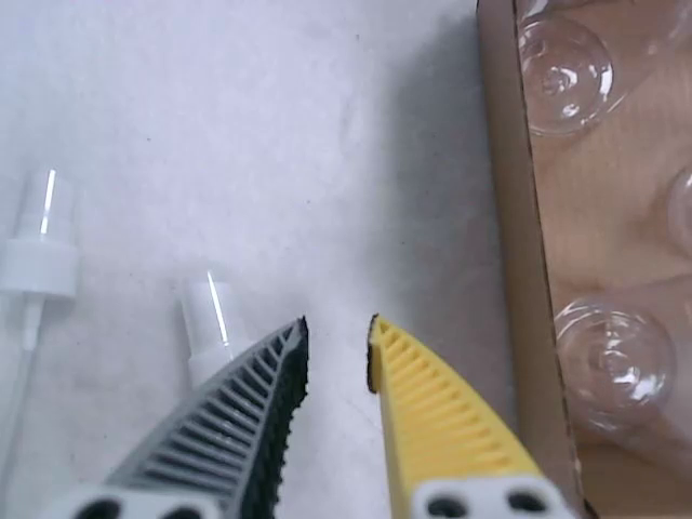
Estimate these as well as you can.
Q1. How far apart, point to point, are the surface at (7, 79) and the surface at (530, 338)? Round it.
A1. 21 centimetres

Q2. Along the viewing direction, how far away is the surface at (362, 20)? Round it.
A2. 18 centimetres

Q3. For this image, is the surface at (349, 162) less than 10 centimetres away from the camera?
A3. no

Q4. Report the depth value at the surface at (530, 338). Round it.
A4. 13 centimetres

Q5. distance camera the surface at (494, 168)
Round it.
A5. 16 centimetres

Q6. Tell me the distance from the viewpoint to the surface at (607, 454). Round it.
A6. 14 centimetres

